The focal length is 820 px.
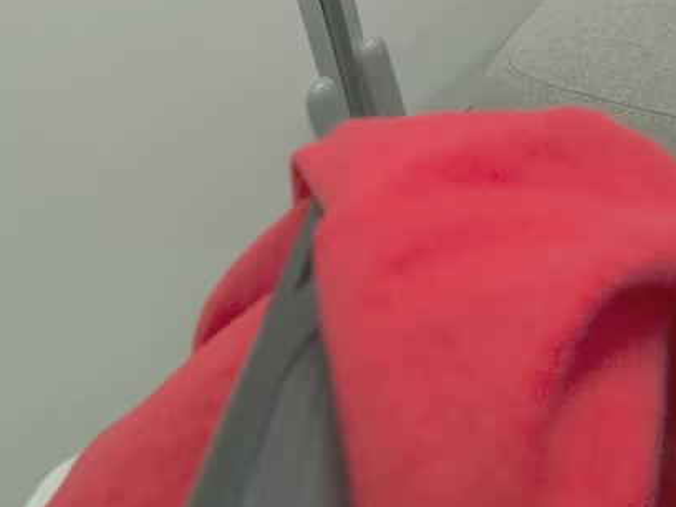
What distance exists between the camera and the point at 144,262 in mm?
701

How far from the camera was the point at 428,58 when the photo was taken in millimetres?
882

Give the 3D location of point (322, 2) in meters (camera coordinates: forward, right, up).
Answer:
(0.750, -0.017, 0.238)

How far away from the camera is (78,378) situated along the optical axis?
0.694 m

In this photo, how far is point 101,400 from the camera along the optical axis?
0.717 meters

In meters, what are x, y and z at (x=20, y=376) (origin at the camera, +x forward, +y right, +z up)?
(0.657, -0.236, -0.089)

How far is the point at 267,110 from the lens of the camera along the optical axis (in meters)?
0.735

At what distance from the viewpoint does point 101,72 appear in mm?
609

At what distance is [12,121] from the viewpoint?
1.894 feet

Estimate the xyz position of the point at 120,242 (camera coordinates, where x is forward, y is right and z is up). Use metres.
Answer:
(0.677, -0.173, 0.011)

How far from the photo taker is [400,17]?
82.4 cm

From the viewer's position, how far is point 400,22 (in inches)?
32.56
